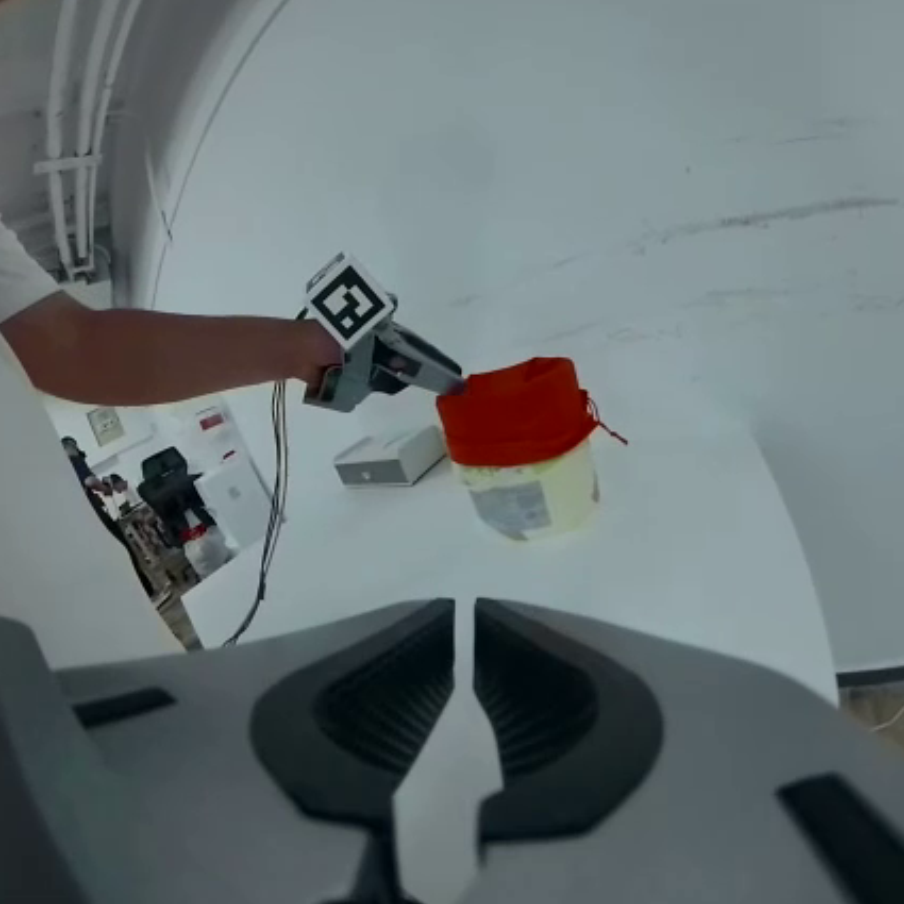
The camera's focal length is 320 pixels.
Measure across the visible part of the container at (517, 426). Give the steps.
True size ≈ 15.9 cm
Opposite edges: (455, 470), (589, 434)
Apparent size = √((589 - 455)² + (470 - 434)²) = 139 px
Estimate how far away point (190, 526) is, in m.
1.98
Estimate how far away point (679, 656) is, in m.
0.06
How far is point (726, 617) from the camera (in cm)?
19.2
